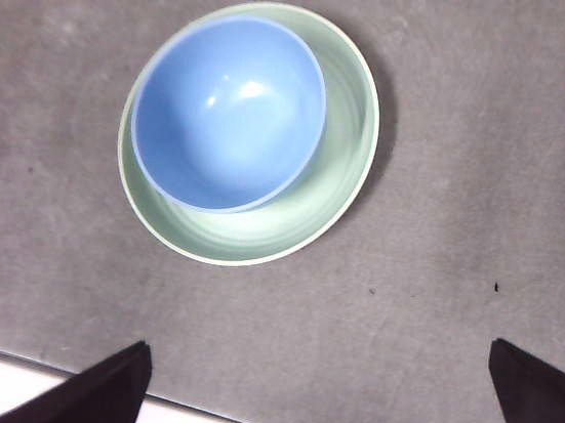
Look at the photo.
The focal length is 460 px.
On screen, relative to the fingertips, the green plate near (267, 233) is higher.
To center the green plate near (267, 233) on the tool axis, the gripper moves 40 millimetres to the left and 44 millimetres down.
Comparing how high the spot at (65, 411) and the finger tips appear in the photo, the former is lower.
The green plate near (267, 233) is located 226 millimetres from the end effector's fingertips.
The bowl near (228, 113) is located 291 millimetres from the end effector's fingertips.
